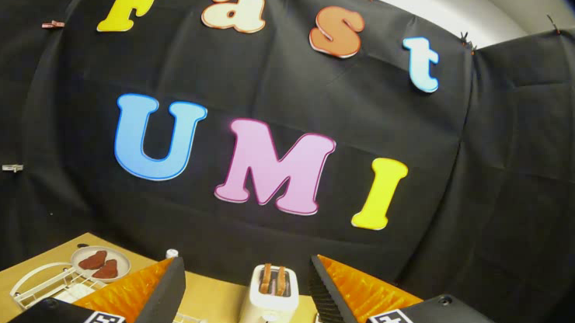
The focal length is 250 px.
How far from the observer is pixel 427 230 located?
3.155 feet

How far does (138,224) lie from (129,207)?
7.5 centimetres

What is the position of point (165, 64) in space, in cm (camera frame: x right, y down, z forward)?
(-40.6, -38.4, 74.2)

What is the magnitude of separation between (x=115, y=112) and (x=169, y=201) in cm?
40.9

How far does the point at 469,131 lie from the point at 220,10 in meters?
1.18

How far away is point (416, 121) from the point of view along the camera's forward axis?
2.970ft

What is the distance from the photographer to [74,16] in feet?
2.10

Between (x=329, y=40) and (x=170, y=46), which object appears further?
(x=329, y=40)

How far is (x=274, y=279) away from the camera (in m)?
0.60

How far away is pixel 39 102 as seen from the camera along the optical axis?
648 mm

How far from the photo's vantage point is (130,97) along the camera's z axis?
72.4cm

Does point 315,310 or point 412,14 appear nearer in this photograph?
point 315,310

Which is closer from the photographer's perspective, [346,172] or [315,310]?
[315,310]

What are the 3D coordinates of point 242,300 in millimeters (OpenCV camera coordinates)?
(-123, 492, 662)

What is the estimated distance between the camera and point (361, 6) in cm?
84.4

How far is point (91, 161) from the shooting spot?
722 mm

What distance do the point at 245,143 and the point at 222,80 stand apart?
0.25 m

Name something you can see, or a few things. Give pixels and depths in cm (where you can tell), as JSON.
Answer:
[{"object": "round plate", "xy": [102, 262], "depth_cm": 57.4}, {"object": "white wire dish rack", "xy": [40, 284]}, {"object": "white toaster", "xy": [269, 303], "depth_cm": 49.2}]
